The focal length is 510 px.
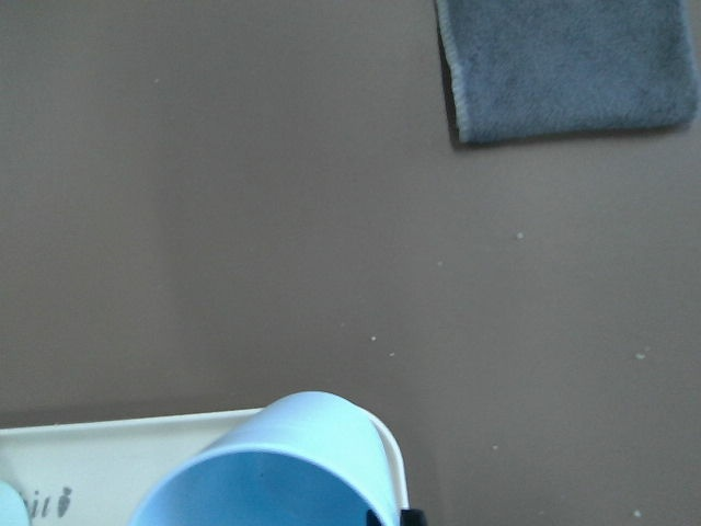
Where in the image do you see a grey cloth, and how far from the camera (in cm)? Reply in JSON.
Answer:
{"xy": [565, 66], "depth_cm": 26.6}

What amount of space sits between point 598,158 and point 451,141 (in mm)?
77

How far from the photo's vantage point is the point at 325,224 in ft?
0.94

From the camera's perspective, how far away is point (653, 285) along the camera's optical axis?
0.26 meters

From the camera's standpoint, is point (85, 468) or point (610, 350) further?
point (85, 468)

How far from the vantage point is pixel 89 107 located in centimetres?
31.2

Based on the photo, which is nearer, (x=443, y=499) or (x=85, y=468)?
(x=443, y=499)

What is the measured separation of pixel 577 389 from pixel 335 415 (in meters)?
0.14

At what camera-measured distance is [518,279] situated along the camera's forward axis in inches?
10.55

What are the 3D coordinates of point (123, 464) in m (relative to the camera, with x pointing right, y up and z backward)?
(-0.129, -0.114, -0.284)

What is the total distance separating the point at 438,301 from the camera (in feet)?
0.89

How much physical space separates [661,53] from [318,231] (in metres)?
0.20

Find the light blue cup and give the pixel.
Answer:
(274, 466)

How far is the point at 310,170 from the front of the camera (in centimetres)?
28.9

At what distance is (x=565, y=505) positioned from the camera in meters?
0.25

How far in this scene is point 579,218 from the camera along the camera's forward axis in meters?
0.27

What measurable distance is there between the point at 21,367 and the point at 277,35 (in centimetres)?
25.0

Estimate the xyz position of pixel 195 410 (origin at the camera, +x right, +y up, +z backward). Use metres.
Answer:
(-0.088, -0.084, -0.284)

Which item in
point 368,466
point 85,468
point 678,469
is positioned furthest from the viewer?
point 85,468
